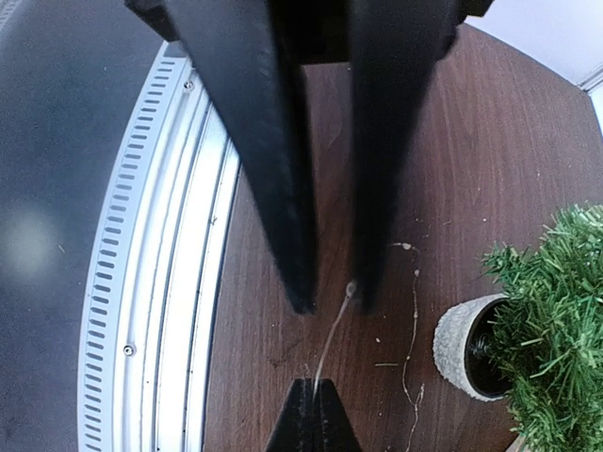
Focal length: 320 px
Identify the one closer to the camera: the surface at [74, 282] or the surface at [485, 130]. the surface at [74, 282]
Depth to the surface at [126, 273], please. 0.261 m
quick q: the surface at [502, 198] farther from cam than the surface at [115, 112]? yes
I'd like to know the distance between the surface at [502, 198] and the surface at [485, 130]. 0.098 m
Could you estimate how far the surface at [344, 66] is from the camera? 0.356 m
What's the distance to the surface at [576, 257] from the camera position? 0.152 m
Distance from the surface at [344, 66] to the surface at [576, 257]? 0.321 m
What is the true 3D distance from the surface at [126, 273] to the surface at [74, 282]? 0.059 m
